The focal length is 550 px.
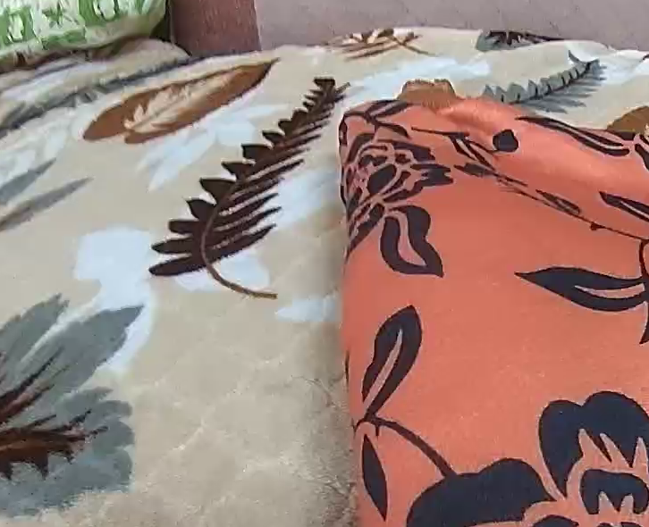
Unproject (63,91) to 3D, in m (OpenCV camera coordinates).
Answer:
(-0.248, -0.168, 0.453)

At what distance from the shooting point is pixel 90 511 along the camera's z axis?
0.475ft

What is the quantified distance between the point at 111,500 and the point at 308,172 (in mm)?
193

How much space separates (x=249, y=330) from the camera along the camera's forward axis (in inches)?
7.92

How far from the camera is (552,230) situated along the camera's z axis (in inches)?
5.50

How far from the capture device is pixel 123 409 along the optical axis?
17.7cm

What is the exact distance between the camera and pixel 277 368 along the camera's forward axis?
18.4 cm

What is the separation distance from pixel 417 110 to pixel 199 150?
0.151m

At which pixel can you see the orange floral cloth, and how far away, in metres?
(629, 390), 0.100 metres

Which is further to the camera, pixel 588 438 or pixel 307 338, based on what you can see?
pixel 307 338

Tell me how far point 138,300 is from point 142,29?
398 mm

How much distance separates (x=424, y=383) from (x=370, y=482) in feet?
0.076

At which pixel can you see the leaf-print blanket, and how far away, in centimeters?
(30, 337), 21.2 centimeters

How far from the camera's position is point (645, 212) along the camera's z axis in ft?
0.587

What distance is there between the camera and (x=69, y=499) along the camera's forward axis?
5.83 inches

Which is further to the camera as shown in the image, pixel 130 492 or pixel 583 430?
pixel 130 492

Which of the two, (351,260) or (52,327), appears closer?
(351,260)

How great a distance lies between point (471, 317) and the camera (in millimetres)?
117

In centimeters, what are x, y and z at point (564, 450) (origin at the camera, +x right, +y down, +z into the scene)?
(4.5, 3.5, 9.1)
